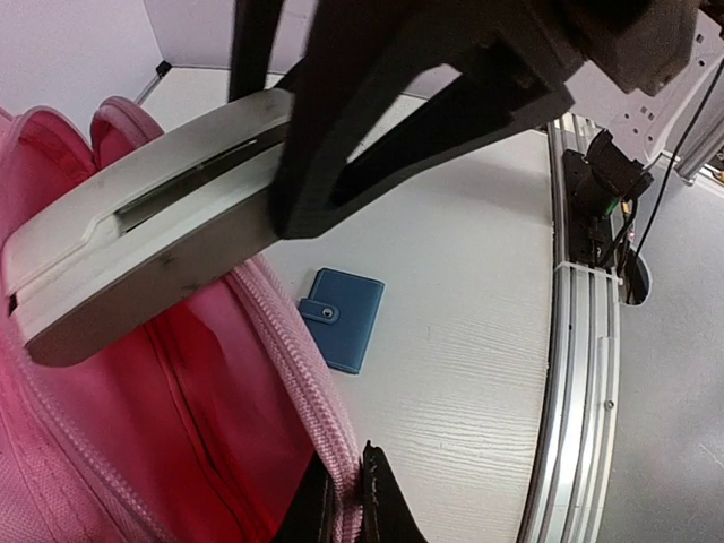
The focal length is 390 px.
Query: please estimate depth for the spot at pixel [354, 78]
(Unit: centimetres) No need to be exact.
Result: 5 cm.
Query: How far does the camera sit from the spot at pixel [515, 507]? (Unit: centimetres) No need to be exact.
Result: 33 cm.
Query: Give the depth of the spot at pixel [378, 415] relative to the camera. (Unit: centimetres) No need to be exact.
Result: 37 cm.
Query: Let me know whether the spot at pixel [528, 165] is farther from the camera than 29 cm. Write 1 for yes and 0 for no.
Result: 1
